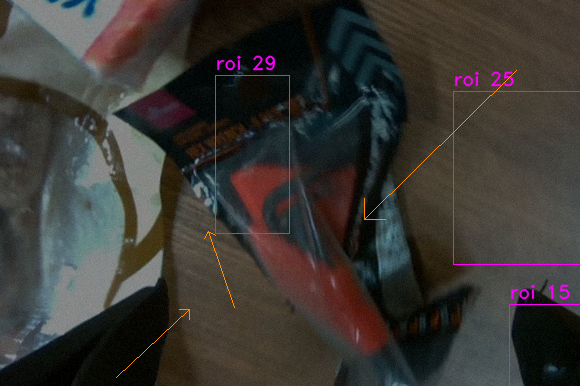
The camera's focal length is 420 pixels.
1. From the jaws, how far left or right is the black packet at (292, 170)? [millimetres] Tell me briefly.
Probably 12 mm to the left.
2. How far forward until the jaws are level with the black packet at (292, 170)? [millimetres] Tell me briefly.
Estimated 27 mm.
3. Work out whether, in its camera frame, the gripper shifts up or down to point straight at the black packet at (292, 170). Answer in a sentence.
Head up to aim at the black packet at (292, 170).
